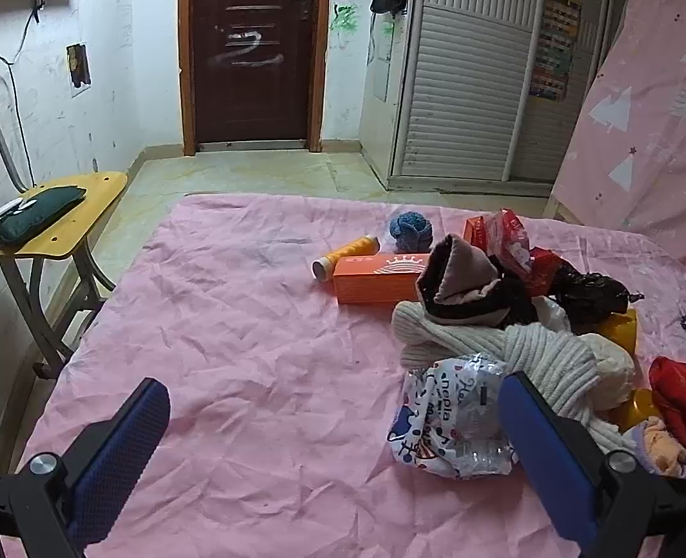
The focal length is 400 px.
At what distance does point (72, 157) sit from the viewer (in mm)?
1268

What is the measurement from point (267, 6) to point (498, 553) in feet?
8.473

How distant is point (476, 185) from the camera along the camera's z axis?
2.217m

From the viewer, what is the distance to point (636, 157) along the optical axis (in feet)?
3.963

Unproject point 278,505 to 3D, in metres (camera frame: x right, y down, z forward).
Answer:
(-0.028, 0.102, 0.156)

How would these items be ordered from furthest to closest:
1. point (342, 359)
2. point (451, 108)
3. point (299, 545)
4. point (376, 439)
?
point (451, 108), point (342, 359), point (376, 439), point (299, 545)

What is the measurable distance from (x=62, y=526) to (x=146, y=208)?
2.044m

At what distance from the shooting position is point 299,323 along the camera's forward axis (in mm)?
249

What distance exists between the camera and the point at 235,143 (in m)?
2.443

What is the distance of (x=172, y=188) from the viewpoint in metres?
1.988

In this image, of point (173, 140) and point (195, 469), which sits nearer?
point (195, 469)

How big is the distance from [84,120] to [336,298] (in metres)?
1.696

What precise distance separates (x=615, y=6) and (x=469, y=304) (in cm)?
271.1

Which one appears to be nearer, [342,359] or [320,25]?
[342,359]

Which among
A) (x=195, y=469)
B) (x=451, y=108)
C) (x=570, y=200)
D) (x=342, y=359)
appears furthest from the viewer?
(x=451, y=108)

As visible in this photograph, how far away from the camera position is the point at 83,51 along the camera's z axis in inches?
47.68

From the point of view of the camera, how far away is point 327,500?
0.160 m

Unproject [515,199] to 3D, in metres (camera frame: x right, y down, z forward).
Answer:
(1.063, -0.481, 2.240)

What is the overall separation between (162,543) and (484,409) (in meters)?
0.155

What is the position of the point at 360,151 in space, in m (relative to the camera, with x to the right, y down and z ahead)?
(0.122, -0.852, 2.554)

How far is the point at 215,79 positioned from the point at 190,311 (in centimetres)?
238.8

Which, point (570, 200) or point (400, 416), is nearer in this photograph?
point (400, 416)

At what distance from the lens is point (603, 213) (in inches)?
54.97
